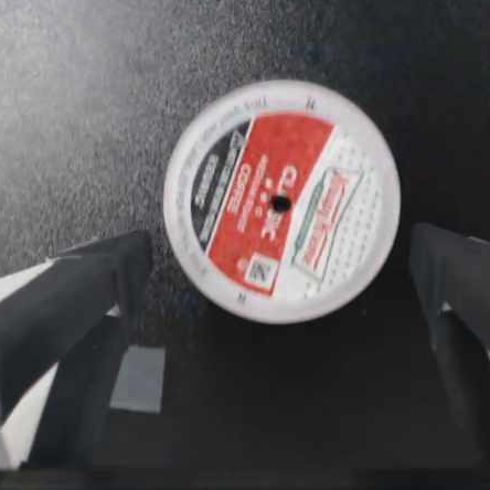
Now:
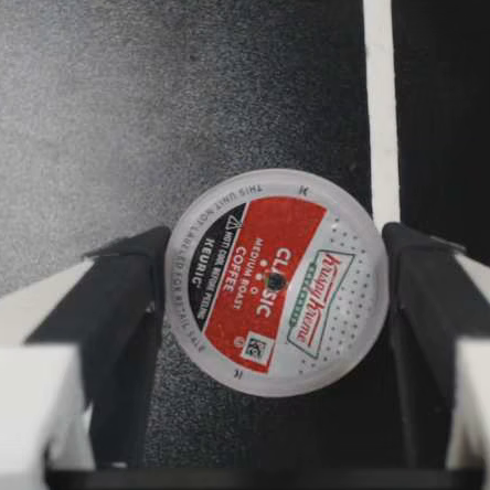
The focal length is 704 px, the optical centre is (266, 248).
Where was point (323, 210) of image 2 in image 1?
moved
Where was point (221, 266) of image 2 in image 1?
moved
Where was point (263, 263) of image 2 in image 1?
moved
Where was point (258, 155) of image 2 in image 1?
hidden
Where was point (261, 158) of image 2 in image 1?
hidden
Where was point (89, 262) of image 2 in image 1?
on the gripper
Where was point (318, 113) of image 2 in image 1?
[468, 163]
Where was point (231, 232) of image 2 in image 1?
moved
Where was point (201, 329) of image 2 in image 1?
moved
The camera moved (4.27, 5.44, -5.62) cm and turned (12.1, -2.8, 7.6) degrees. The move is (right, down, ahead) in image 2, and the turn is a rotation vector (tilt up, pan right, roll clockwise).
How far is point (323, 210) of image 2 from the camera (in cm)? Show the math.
Same point in image 1: it moved, so can't triangulate
Depth ≈ 12.0 cm
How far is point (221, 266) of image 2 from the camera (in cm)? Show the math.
Same point in image 1: it moved, so can't triangulate
Depth ≈ 12.2 cm
